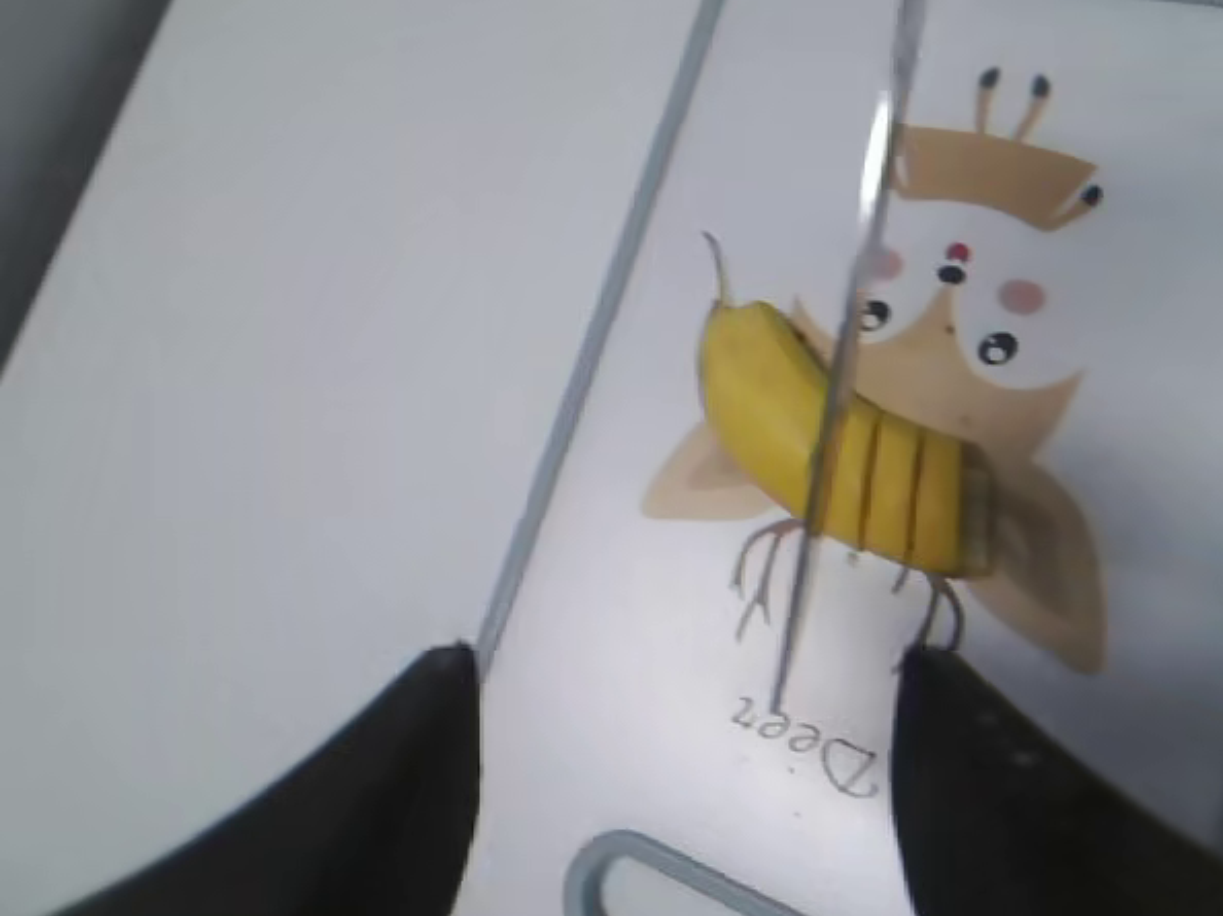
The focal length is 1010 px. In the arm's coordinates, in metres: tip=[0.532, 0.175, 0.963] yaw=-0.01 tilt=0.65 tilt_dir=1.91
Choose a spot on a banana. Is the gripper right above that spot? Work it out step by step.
Banana: pixel (771, 408)
Going straight down, the gripper lands at: (831, 723)
Offset right in the image ≈ -0.011 m
Offset up in the image ≈ 0.082 m
Image right, in the arm's axes = (cos(yaw), sin(yaw)) = (cos(-0.01), sin(-0.01)) = (1.000, -0.010)
Image up, in the arm's axes = (-sin(yaw), cos(yaw)) = (0.010, 1.000)
Move = offset right × image right + offset up × image up = -0.011 × (1.000, -0.010) + 0.082 × (0.010, 1.000) = (-0.010, 0.082) m
Goal = tip + move = (0.532, 0.175) + (-0.010, 0.082) = (0.522, 0.257) m
Length of the move = √((-0.010)² + 0.082²) = 0.083 m
Lined up (within 0.02 m)? 0.083 ≥ 0.02, so no
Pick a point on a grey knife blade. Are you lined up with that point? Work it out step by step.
Grey knife blade: pixel (890, 110)
Going straight down, the gripper lands at: (831, 723)
Offset right in the image ≈ 0.024 m
Offset up in the image ≈ 0.179 m
Image right, in the arm's axes = (cos(yaw), sin(yaw)) = (cos(-0.01), sin(-0.01)) = (1.000, -0.010)
Image up, in the arm's axes = (-sin(yaw), cos(yaw)) = (0.010, 1.000)
Move = offset right × image right + offset up × image up = 0.024 × (1.000, -0.010) + 0.179 × (0.010, 1.000) = (0.026, 0.179) m
Goal = tip + move = (0.532, 0.175) + (0.026, 0.179) = (0.558, 0.354) m
Length of the move = √(0.026² + 0.179²) = 0.181 m
Lined up (within 0.02 m)? 0.181 ≥ 0.02, so no
